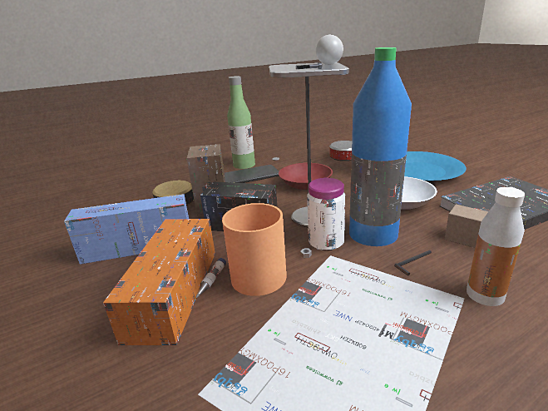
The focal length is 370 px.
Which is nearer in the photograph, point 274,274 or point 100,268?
point 274,274

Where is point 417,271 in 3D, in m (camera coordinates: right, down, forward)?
(0.221, 0.102, 0.551)

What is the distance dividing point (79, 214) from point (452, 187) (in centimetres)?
74.7

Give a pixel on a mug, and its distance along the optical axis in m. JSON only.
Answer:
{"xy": [255, 248], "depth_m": 0.495}

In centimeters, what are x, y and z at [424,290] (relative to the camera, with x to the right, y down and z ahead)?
(21.6, 12.2, 51.1)

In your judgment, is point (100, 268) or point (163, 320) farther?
point (100, 268)

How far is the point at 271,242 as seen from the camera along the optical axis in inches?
19.70

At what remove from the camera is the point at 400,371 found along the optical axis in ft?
1.30

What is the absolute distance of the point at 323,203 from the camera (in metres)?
0.57

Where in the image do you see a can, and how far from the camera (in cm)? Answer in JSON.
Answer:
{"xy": [341, 151], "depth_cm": 99.0}

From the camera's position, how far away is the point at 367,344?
0.43 meters

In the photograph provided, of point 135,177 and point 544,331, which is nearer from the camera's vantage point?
point 544,331

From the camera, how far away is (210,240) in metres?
0.61

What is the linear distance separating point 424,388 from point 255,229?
12.37 inches

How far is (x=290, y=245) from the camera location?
642 mm

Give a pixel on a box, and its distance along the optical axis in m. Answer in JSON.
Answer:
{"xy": [120, 226], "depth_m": 0.624}

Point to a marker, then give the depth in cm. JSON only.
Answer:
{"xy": [211, 276], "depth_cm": 55.8}

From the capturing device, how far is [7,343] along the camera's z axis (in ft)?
1.60

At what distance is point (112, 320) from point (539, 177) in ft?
3.03

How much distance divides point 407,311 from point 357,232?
0.591 feet

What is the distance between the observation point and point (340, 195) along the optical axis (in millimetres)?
579
